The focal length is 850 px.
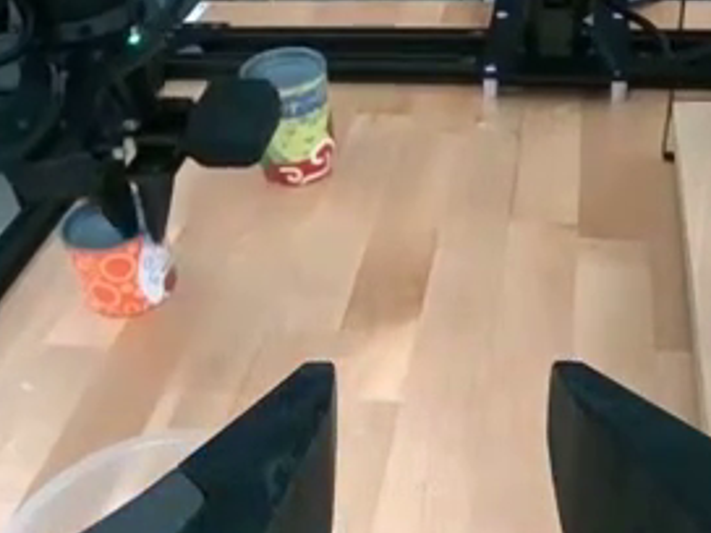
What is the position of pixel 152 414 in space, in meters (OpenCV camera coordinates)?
(-0.117, 0.085, 0.493)

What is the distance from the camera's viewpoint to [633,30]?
736 mm

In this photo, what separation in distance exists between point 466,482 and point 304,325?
152mm

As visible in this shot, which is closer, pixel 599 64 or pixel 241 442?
pixel 241 442

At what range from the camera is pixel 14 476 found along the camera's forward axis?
466mm

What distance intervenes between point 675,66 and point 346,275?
342 mm

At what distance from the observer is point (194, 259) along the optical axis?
1.958 ft

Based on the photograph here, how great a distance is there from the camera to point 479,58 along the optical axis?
2.430 feet

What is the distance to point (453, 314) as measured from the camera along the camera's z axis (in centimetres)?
53.1

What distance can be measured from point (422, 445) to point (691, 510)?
0.397m

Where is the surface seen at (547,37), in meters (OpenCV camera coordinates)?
(0.163, -0.194, 0.712)

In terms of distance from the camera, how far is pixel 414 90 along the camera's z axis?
75.0cm

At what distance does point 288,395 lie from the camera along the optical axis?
94mm

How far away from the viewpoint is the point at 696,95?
69.0 centimetres

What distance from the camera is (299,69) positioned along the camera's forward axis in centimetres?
61.6

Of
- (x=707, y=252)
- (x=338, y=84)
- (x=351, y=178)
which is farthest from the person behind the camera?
(x=338, y=84)

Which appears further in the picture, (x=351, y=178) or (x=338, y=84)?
(x=338, y=84)

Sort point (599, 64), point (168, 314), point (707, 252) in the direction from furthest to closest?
point (599, 64)
point (168, 314)
point (707, 252)

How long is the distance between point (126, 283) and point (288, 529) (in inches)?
19.24

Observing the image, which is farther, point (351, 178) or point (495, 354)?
point (351, 178)

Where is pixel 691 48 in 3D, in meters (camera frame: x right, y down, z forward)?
(0.285, -0.185, 0.710)

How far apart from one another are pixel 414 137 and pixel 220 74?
213 millimetres

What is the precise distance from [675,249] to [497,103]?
0.225 meters
